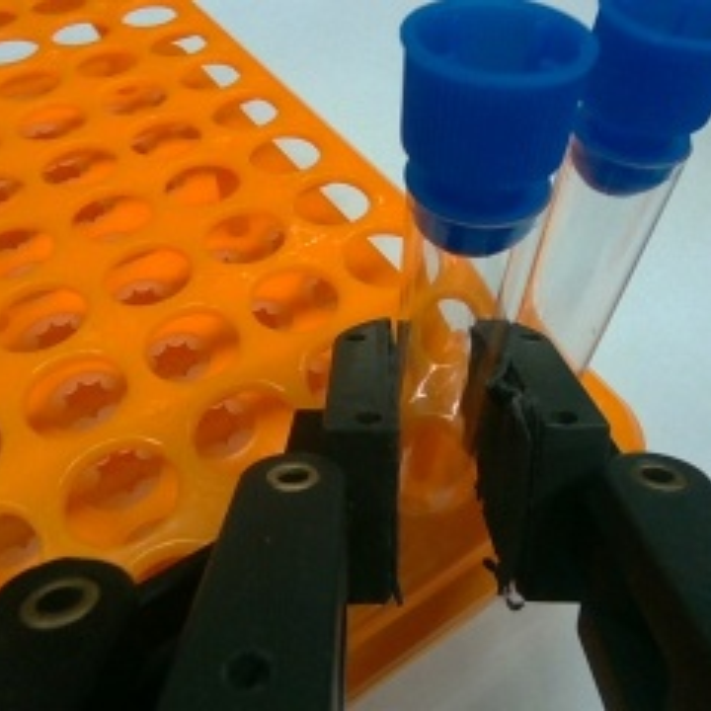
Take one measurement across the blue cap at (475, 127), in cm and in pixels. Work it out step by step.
Physical span ≈ 1.2 cm
Edges: (404, 127), (570, 127)
Span in the image = 570 - 404 = 166 px
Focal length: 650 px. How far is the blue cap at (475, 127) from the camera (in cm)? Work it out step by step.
Depth = focal length × physical span / span in the image = 650 × 1.2 / 166 = 4.7 cm
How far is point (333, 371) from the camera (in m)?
0.089
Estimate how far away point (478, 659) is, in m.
0.135
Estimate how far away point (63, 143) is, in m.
0.164
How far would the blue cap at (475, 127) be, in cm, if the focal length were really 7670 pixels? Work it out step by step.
Depth = focal length × physical span / span in the image = 7670 × 1.2 / 166 = 55.4 cm
